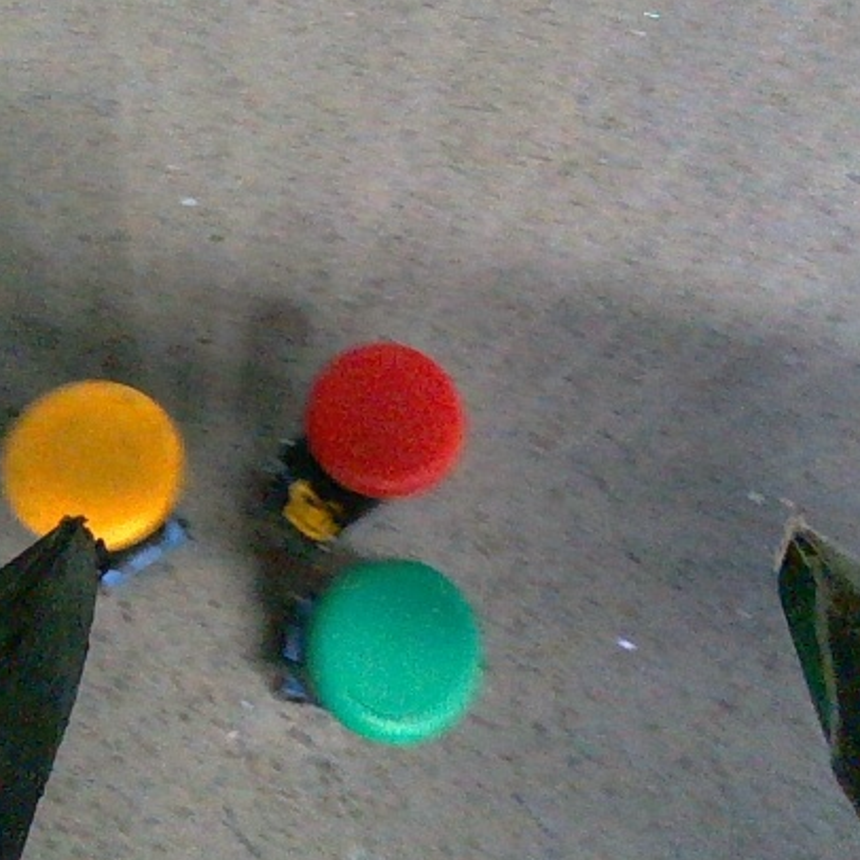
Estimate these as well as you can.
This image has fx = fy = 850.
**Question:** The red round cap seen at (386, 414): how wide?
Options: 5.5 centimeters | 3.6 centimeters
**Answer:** 3.6 centimeters

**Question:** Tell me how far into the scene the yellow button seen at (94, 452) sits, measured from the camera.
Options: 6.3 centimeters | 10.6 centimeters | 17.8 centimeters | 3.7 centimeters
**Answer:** 17.8 centimeters

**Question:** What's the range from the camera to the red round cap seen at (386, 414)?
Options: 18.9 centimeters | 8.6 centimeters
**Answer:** 18.9 centimeters

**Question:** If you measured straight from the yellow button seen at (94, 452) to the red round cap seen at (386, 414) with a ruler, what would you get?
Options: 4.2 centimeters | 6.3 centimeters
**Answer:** 6.3 centimeters

